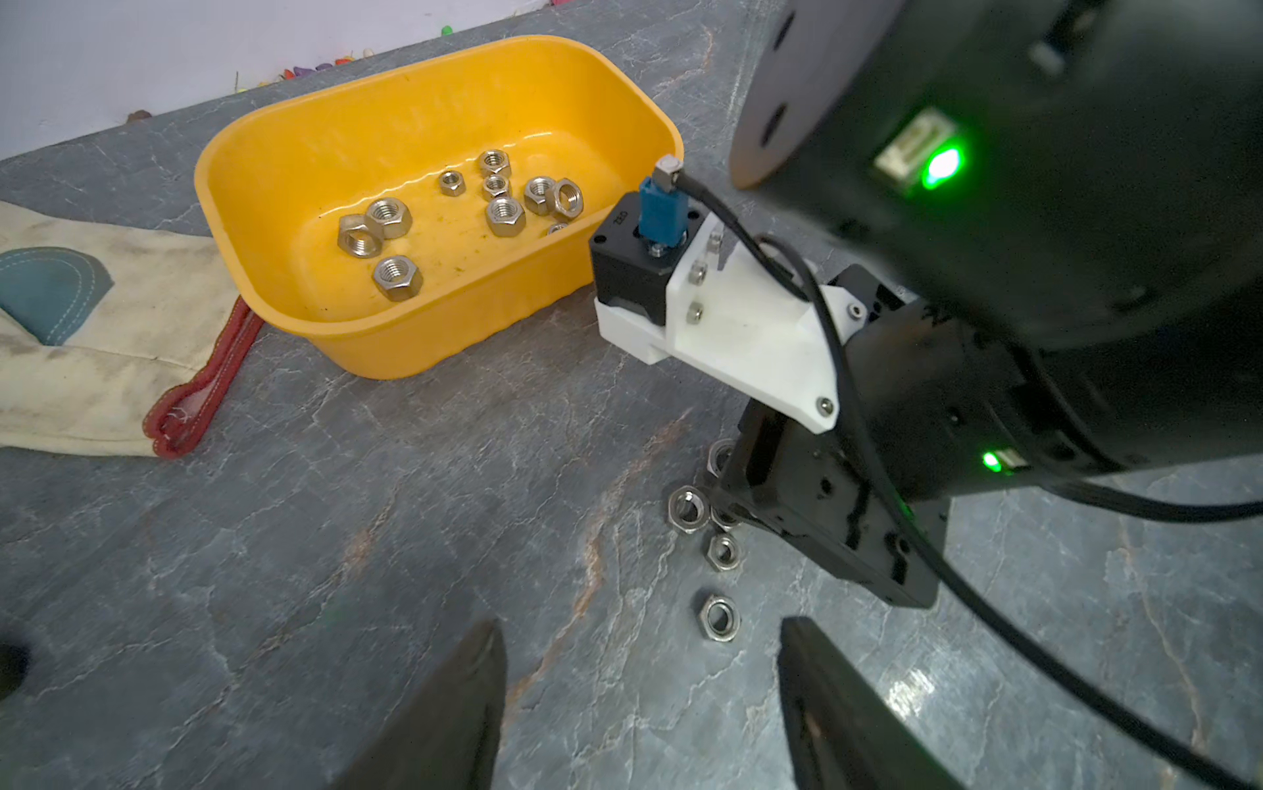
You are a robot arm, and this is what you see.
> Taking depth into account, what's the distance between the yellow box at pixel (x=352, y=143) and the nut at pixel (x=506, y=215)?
10.0 centimeters
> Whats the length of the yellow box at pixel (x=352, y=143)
24.6 centimeters
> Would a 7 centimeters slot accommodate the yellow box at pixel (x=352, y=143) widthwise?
no
